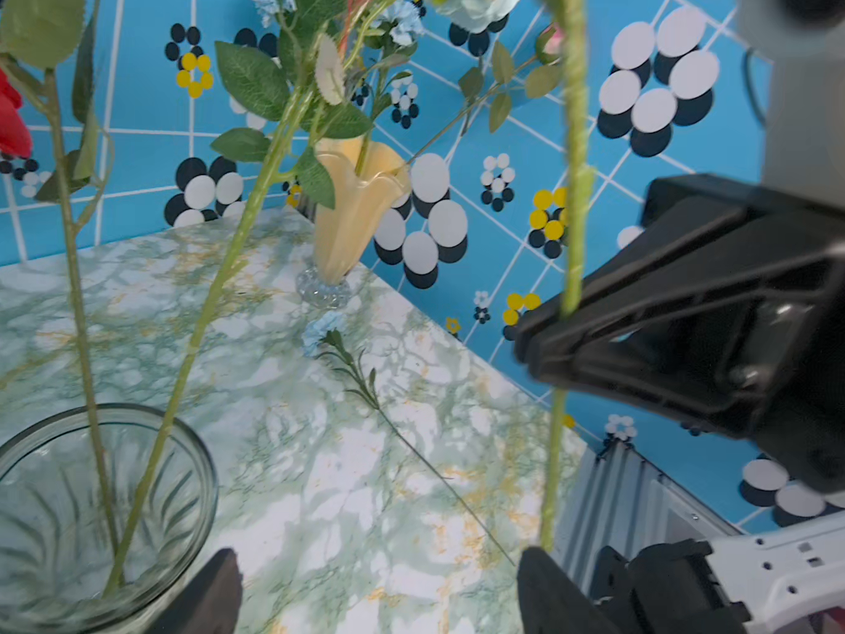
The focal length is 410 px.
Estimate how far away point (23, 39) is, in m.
0.16
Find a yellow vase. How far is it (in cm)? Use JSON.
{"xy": [346, 225], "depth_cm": 56.8}
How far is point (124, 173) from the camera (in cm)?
57.2
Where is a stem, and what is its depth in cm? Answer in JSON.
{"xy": [284, 135], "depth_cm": 20.2}
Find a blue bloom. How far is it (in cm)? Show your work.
Position in the image: (329, 322)
Edges: (303, 350), (338, 313)
Apparent size = √((338 − 303)² + (350 − 313)²) = 51 px
True size ≈ 7.0 cm
Distance from the camera = focal length × true size / apparent size = 410 × 7.0 / 51 = 56.3 cm
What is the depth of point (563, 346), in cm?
12.8
